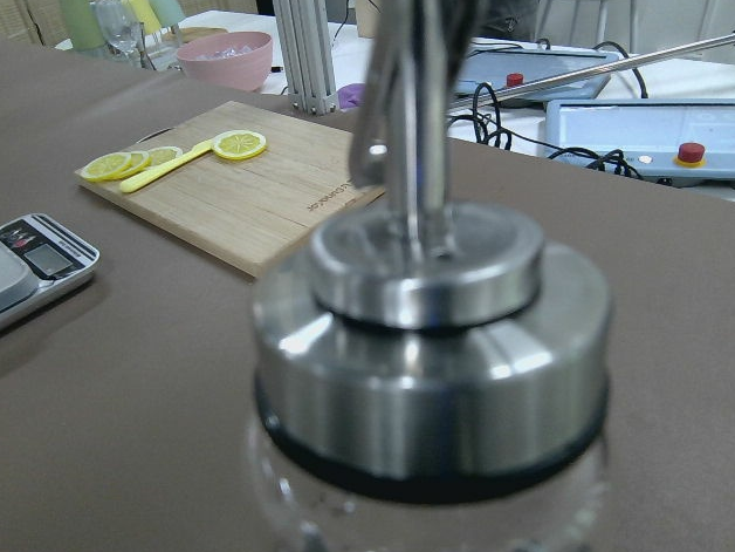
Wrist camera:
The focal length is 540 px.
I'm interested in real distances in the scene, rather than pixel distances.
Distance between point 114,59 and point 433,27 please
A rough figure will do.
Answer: 134 cm.
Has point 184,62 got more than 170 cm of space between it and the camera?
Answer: Nope.
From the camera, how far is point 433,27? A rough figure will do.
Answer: 16 cm.
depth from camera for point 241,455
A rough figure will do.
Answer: 32 cm.
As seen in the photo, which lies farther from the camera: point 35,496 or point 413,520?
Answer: Point 35,496.
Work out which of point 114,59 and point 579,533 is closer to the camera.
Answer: Point 579,533.
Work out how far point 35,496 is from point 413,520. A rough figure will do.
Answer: 23 cm.
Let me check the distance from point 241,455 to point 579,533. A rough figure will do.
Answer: 19 cm.
